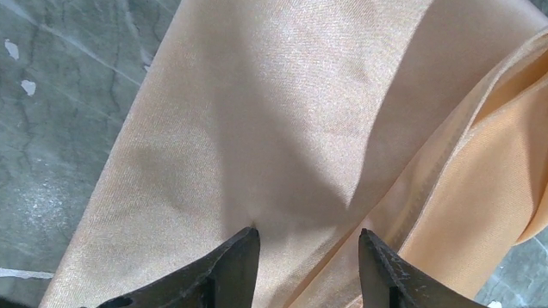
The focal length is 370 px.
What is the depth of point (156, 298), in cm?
7.8
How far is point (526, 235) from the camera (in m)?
0.171
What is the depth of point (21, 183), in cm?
12.3
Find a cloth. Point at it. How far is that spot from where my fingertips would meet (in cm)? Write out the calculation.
Where the fingertips would meet: at (306, 235), depth ≈ 14.9 cm
Cloth: at (351, 107), depth ≈ 13.8 cm
Ahead = object depth - fingertip depth = 13.8 - 14.9 = -1.1 cm
Right of the fingertips ≈ 1.7 cm
Down from the fingertips ≈ -4.9 cm
Straight-line distance = sqrt(ahead^2 + right^2 + down^2) = sqrt((-1.1)^2 + 1.7^2 + (-4.9)^2) = 5.3 cm
